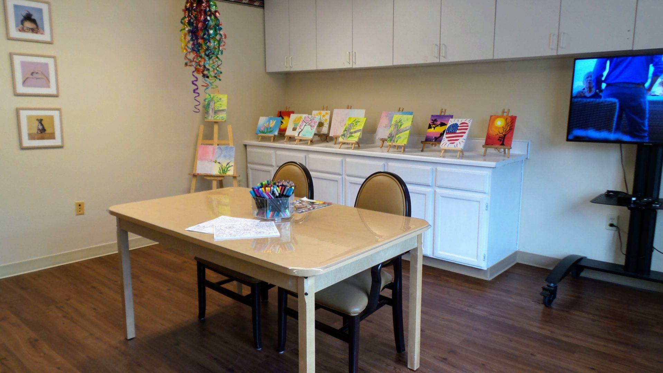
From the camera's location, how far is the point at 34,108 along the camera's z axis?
3.60 metres

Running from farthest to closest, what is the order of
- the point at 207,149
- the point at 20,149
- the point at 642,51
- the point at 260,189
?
the point at 207,149
the point at 20,149
the point at 642,51
the point at 260,189

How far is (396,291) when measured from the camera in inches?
94.6

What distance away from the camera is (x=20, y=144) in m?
3.57

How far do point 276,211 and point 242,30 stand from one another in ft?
10.6

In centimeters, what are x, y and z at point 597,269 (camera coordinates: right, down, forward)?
(187, 58, 324)

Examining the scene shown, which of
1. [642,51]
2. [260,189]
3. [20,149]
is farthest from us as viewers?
[20,149]

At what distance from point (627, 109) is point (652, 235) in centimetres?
86

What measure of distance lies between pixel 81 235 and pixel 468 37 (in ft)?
11.8

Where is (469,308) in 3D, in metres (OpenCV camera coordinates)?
(0.90, 0.79, 3.01)

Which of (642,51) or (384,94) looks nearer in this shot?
(642,51)

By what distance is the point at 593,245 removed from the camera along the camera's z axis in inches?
138

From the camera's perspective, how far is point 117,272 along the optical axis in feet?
12.0

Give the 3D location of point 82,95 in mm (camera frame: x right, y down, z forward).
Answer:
(-2075, -758, 3854)

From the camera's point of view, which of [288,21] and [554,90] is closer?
[554,90]

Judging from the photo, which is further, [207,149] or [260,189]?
[207,149]

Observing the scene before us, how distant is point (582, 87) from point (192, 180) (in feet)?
11.1

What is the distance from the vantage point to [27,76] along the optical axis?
3553 mm

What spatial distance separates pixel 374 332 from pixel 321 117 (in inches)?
102

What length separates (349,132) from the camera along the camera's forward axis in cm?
429

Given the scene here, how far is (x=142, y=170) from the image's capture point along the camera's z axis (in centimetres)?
431

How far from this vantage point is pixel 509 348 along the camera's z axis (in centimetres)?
250

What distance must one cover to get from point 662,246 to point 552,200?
0.77m
